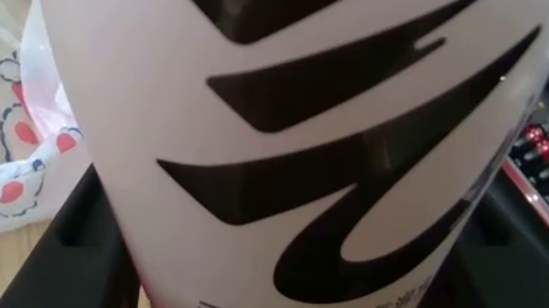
I'd like the distance from the camera to the spot at pixel <519, 201>. Give it in centimeters.
Answer:
175.3
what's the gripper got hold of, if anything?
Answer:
a white container with black markings
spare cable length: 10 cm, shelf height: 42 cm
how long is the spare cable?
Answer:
10 cm
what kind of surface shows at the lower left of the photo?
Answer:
it looks like a light wooden surface.
Does the spot at pixel <2, 127> sit beyond the 13 cm mark from the camera? True or false?
Answer:
true
distance from camera to the spot at pixel <134, 156> (centimeters)?
Answer:
5.7
Has the spot at pixel <320, 87> got more than 10 cm of space between it and the camera? True or false?
Answer:
false
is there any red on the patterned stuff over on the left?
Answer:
yes, it has red spots on it.
